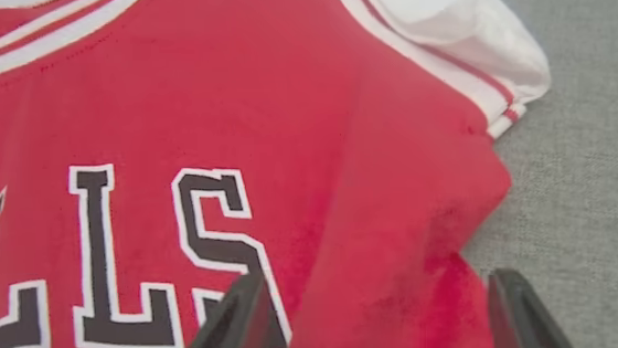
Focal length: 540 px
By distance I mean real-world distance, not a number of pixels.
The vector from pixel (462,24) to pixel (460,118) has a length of 3.3 cm.
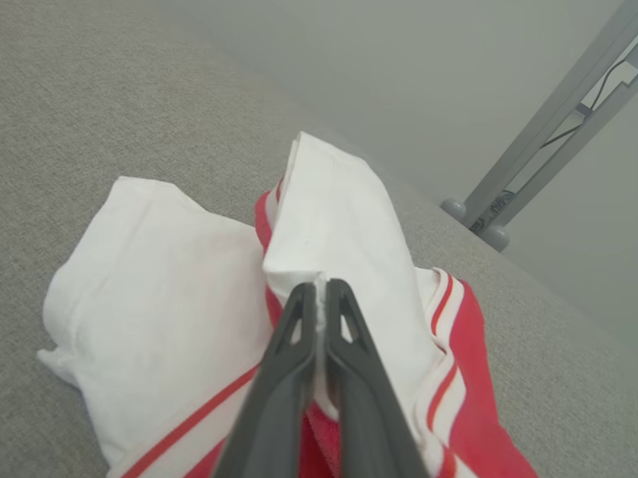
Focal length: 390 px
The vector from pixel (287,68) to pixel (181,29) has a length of 28.1 cm.
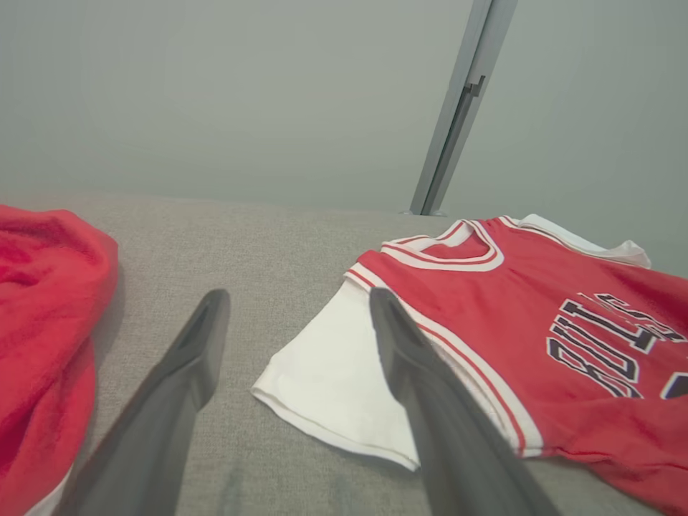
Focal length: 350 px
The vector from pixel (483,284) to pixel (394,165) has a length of 44.5 cm.
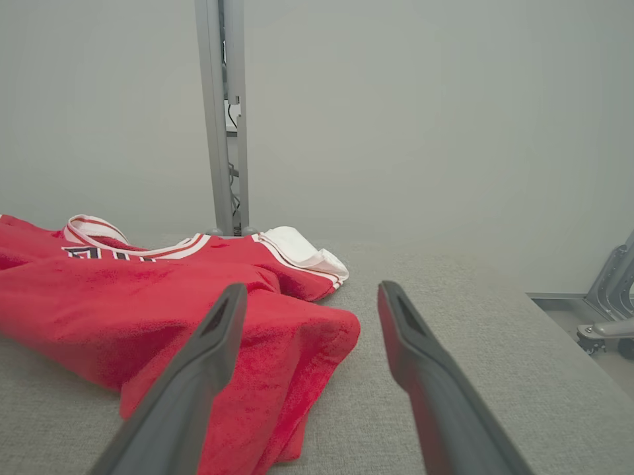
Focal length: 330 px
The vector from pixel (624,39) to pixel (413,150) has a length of 42.5 cm.
